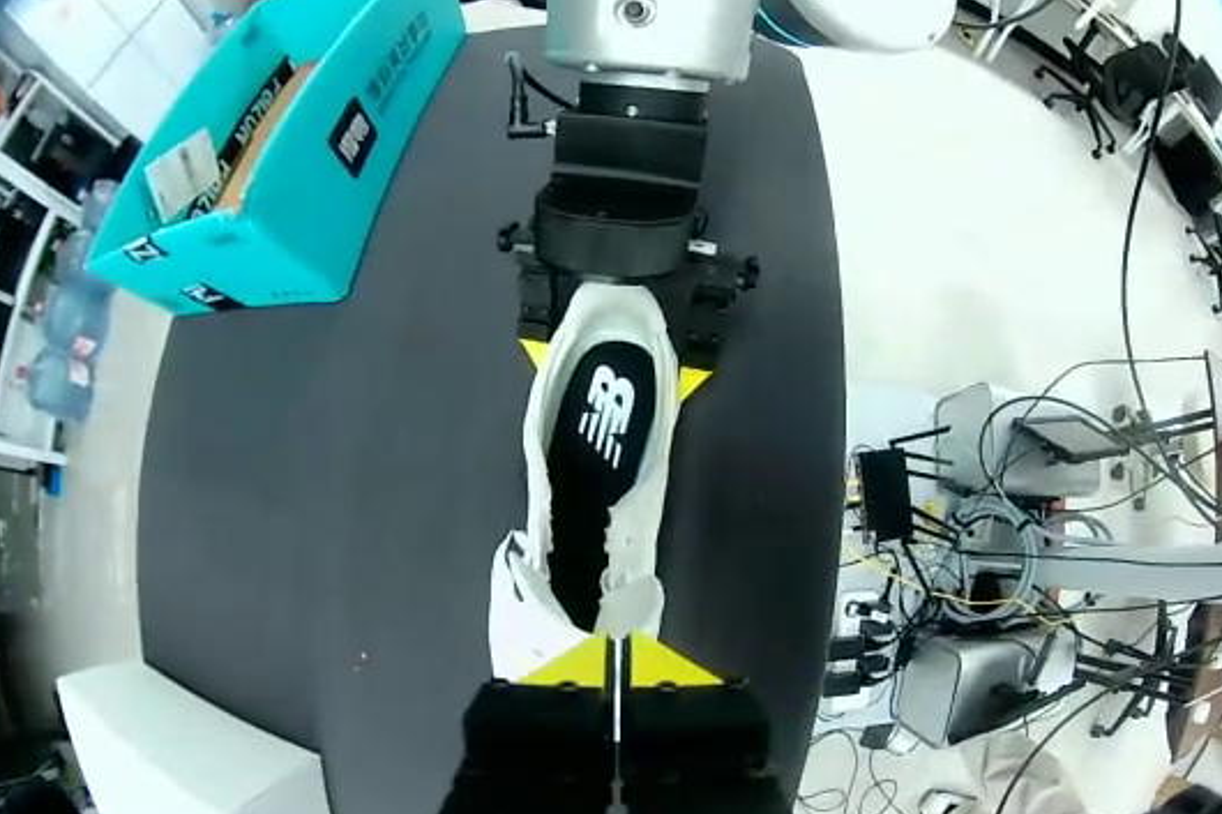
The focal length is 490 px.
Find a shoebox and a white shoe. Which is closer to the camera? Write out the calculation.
Shoebox: pixel (245, 206), depth ≈ 21.0 cm
White shoe: pixel (605, 393), depth ≈ 30.3 cm
Depths: 21.0 < 30.3
Closer: shoebox
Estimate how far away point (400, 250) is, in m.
0.363
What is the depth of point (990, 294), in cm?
113.9
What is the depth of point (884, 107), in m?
1.239
